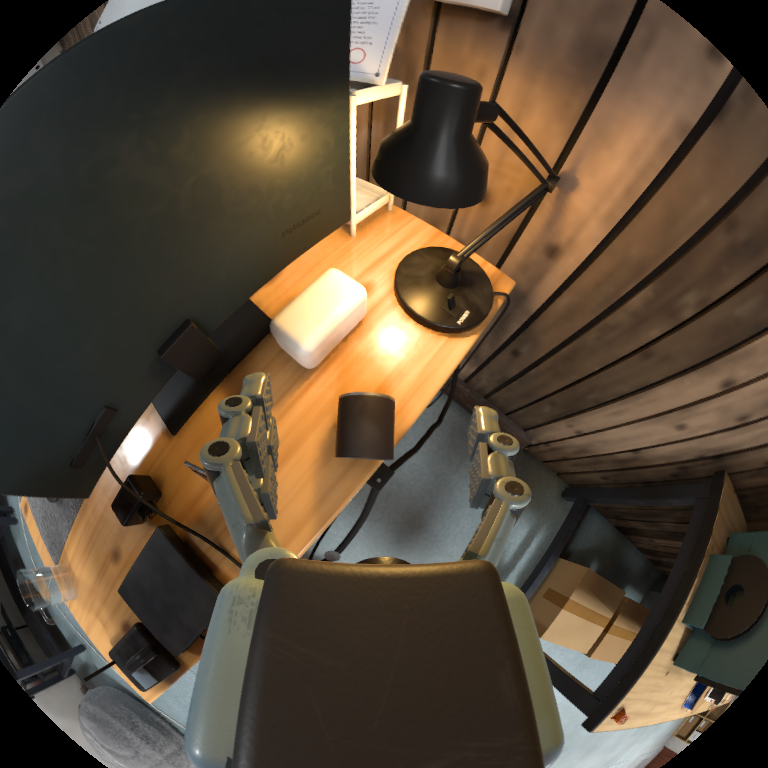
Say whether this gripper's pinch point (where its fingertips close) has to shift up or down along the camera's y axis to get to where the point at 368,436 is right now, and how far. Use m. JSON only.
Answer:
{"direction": "down", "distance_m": 0.039}

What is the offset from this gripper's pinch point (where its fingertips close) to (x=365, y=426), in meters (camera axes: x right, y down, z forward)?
(-0.014, 0.028, 0.161)

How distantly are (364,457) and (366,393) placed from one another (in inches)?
2.78

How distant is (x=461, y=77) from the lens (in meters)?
0.127

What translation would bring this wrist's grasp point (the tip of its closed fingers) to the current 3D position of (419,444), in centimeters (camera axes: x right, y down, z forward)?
(7.1, 9.3, 36.7)

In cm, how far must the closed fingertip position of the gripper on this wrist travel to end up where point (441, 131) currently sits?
22.9

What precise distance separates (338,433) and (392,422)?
0.209 ft

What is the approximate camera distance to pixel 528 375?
0.763m

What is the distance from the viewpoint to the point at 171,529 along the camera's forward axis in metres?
0.302

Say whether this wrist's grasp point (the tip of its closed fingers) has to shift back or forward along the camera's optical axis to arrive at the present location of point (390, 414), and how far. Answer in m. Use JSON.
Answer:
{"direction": "forward", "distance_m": 0.182}

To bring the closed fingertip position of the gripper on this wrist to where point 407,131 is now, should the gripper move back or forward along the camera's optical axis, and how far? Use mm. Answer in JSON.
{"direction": "forward", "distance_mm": 32}

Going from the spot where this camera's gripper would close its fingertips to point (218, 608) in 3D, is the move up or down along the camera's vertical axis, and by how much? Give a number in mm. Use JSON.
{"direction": "down", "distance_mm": 25}

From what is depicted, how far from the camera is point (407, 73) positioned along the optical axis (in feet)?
0.905

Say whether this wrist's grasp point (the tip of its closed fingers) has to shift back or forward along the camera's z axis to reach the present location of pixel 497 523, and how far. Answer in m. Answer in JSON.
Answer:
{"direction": "back", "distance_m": 0.066}

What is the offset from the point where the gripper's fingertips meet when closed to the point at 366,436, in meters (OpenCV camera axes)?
(-0.013, 0.039, 0.158)

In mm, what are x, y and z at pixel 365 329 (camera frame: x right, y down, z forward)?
(-28, -81, 419)

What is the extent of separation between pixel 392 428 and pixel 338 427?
0.062 metres

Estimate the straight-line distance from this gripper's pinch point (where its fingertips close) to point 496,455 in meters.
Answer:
0.064

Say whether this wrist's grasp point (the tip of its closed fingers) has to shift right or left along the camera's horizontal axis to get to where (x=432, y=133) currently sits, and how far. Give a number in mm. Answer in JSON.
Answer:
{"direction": "right", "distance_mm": 45}

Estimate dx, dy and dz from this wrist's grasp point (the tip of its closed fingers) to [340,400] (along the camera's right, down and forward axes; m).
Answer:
(-0.045, 0.001, 0.187)
